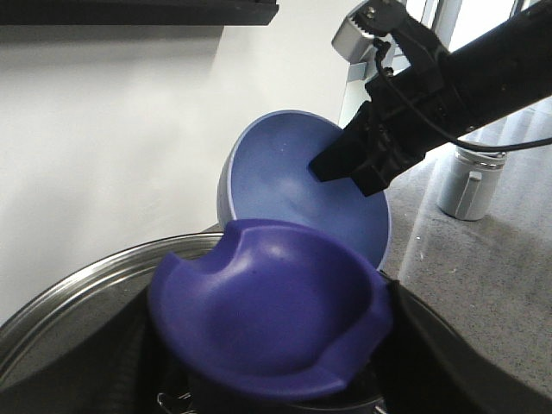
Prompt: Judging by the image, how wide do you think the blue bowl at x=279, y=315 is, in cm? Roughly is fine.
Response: 5 cm

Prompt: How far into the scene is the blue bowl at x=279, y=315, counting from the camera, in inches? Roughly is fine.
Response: 4 in

